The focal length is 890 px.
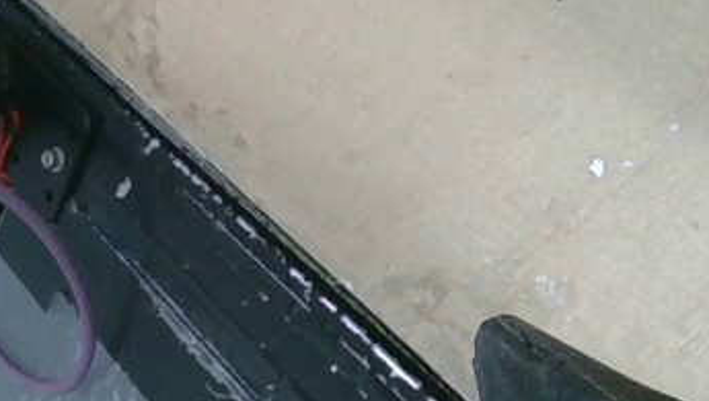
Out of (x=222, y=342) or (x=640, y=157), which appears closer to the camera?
(x=640, y=157)

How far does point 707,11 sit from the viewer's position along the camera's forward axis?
0.291 metres

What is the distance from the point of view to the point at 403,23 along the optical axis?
35.5 centimetres

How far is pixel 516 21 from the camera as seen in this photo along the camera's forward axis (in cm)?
32.7

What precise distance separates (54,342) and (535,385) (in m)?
0.403

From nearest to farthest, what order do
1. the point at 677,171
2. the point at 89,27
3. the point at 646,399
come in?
the point at 646,399, the point at 677,171, the point at 89,27

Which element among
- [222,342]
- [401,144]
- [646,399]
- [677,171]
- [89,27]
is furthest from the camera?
[89,27]

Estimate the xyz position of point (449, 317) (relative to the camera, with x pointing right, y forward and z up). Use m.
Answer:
(0.034, 0.342, -0.044)

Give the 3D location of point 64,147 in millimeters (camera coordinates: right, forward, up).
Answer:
(-156, 464, 29)

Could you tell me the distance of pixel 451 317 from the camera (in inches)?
13.43

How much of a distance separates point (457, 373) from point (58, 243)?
242 mm

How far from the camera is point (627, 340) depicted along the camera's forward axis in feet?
0.997

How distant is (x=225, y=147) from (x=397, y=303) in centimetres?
11.5

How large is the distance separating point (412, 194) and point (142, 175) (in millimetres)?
156

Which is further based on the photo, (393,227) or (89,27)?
(89,27)

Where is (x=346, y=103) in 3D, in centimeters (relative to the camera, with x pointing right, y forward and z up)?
(-0.5, 37.1, 3.9)

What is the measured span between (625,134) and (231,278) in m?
0.183

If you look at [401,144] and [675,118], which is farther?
[401,144]

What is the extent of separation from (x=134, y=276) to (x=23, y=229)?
0.328ft

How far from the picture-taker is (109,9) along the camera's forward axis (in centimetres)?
46.0

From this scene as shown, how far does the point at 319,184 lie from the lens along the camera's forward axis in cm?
37.8

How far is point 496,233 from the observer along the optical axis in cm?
33.1

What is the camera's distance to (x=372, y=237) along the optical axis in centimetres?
36.3
